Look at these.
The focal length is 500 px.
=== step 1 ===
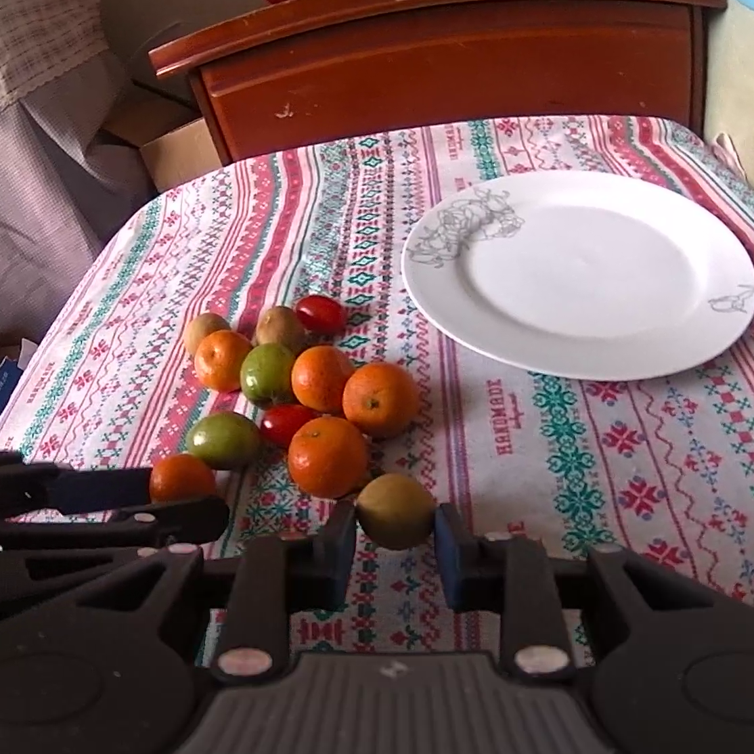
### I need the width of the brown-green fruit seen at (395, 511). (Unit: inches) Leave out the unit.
0.9

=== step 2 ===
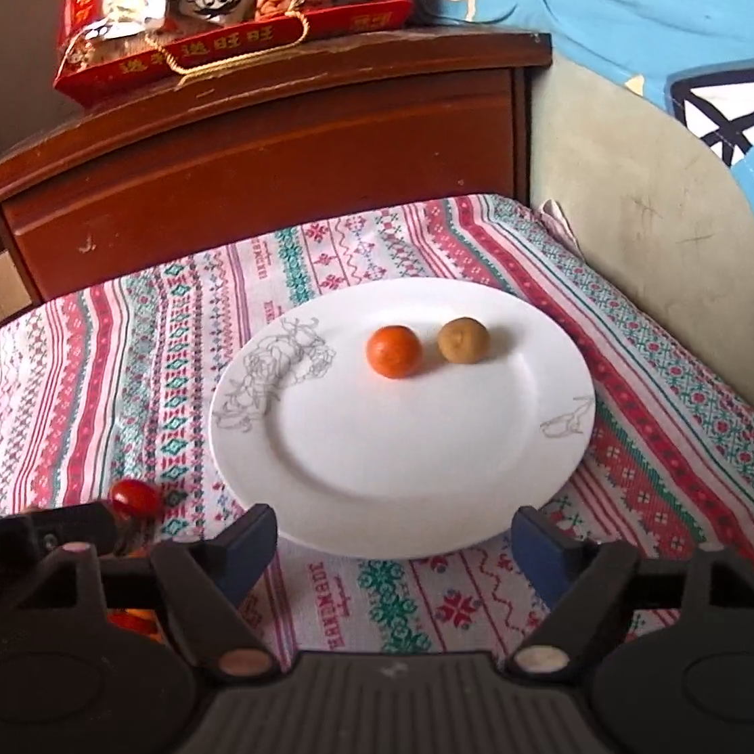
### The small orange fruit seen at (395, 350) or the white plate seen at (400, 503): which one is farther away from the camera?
small orange fruit

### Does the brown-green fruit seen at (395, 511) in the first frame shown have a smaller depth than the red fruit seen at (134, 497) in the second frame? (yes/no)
Yes

